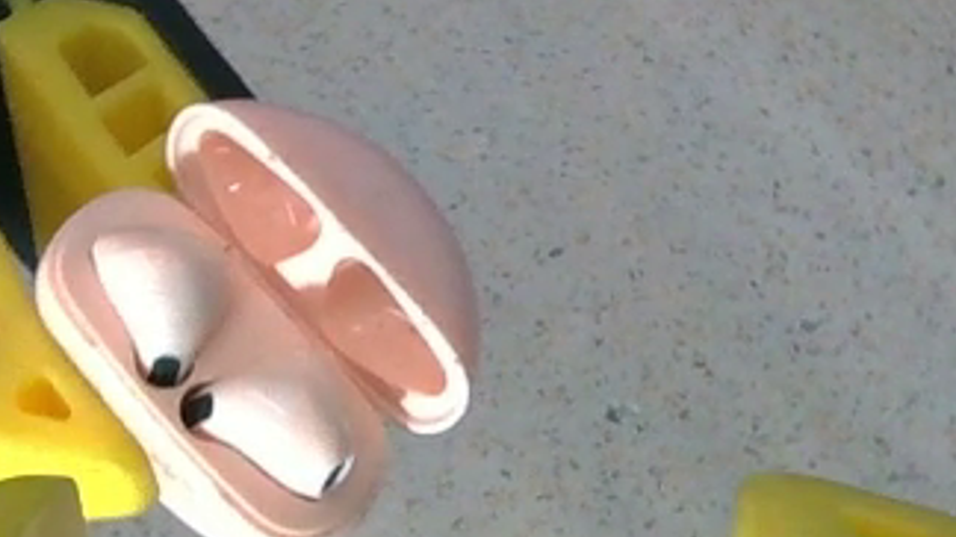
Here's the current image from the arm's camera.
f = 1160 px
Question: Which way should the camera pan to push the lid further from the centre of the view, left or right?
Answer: right

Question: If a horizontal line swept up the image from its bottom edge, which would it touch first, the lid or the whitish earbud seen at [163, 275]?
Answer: the whitish earbud

